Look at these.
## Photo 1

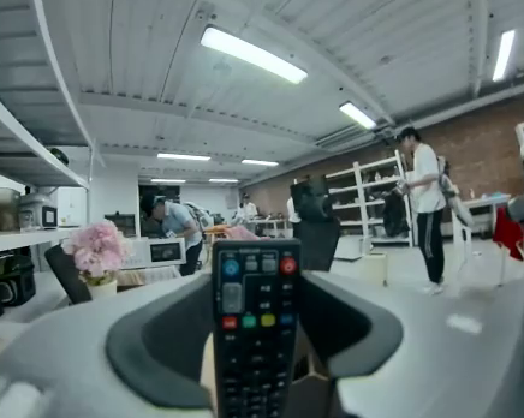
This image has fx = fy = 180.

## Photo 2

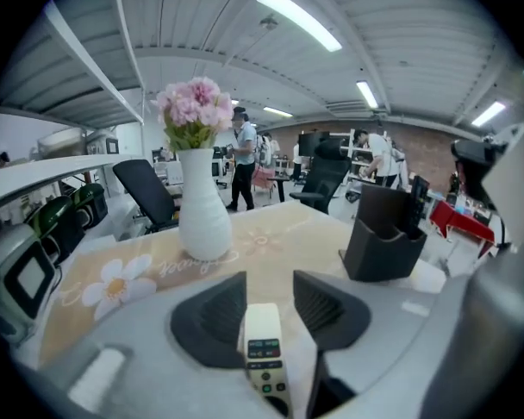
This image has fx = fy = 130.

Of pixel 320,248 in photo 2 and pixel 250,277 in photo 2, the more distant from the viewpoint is pixel 320,248 in photo 2.
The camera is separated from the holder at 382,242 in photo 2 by 0.16 m.
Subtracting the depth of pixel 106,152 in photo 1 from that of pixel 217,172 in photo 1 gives 1.80 m.
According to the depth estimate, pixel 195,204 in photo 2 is 0.20 m from the camera.
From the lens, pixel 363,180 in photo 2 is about 3.29 m away.
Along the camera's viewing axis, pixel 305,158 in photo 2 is 4.34 m out.
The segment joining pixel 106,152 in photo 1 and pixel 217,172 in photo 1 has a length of 2.91 m.
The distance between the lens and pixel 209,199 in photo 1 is 5.25 m.
